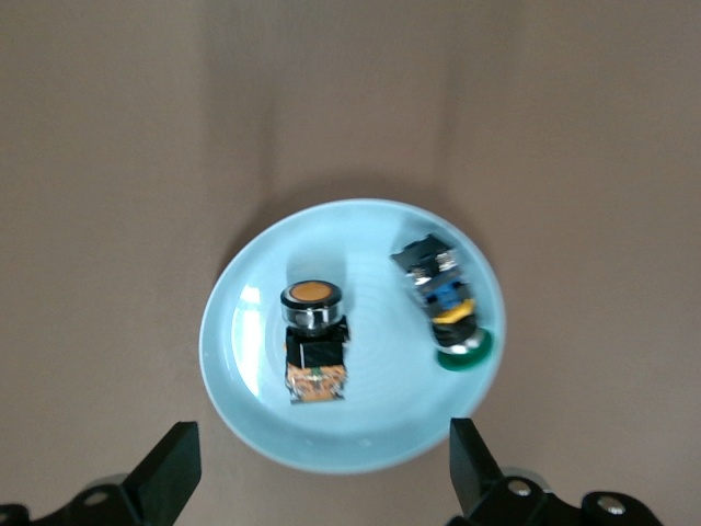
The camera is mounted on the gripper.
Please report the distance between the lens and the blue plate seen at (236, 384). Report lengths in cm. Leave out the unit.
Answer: 27.0
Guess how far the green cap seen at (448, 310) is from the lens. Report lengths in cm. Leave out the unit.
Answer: 23.7
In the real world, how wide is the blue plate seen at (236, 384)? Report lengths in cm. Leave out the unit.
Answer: 18.5
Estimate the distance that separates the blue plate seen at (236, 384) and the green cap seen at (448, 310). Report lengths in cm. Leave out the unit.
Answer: 14.1
